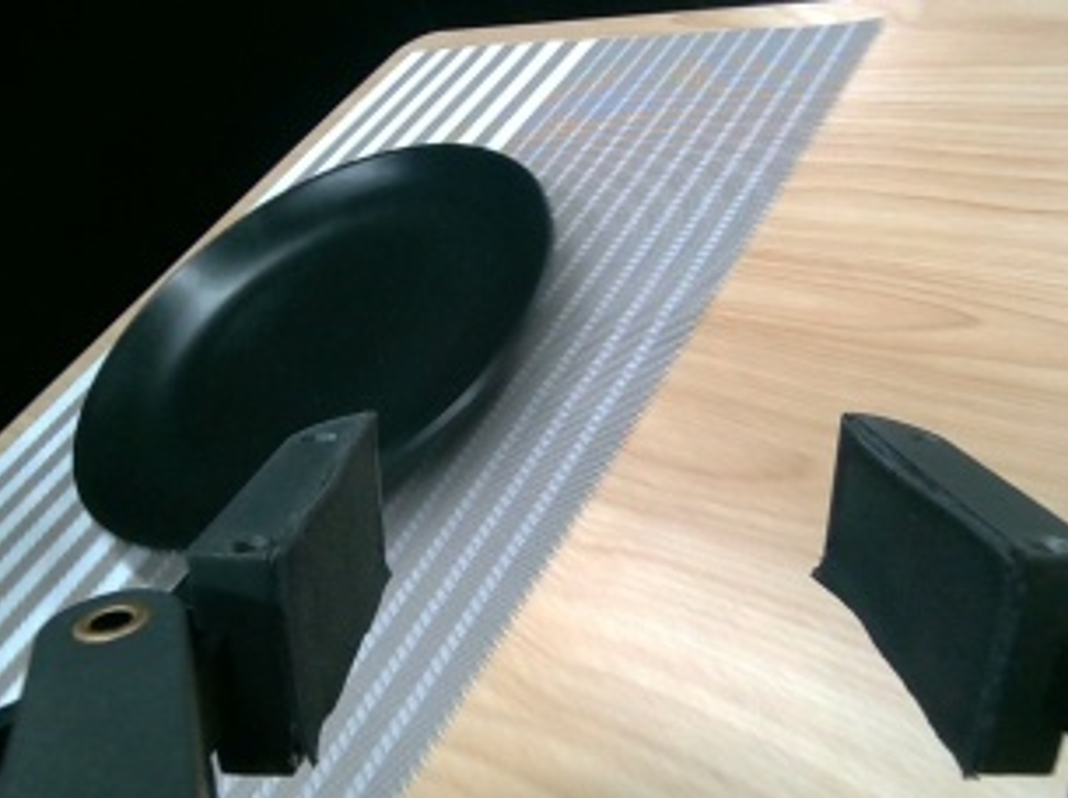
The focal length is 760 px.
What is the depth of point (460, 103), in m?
0.424
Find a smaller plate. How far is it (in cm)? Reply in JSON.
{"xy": [341, 309], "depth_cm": 33.0}
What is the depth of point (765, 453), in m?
0.216
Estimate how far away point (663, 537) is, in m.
0.211
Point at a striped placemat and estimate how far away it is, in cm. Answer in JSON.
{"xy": [656, 127], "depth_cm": 33.9}
